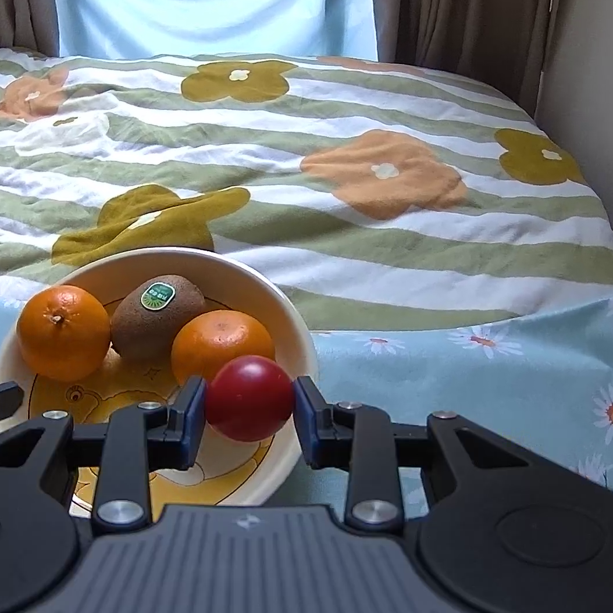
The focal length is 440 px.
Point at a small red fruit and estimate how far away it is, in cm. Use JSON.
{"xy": [249, 397], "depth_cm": 12.9}
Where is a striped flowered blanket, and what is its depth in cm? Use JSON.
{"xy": [398, 198], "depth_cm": 65.2}
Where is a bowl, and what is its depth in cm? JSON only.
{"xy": [233, 473], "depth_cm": 22.0}
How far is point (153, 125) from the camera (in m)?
0.85
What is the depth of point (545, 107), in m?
0.99
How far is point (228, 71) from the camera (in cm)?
97.9
